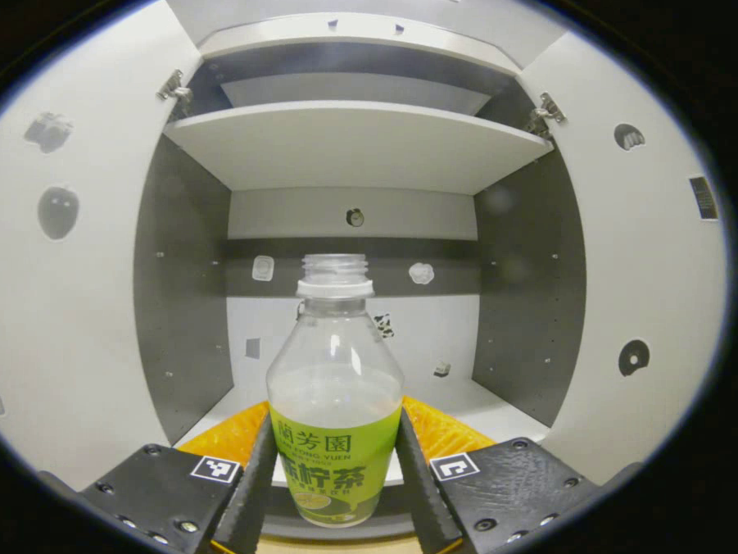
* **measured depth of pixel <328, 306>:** 97 mm
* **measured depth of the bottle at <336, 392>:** 85 mm
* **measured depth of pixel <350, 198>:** 450 mm
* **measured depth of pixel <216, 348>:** 360 mm
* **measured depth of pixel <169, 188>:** 220 mm
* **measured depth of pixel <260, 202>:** 425 mm
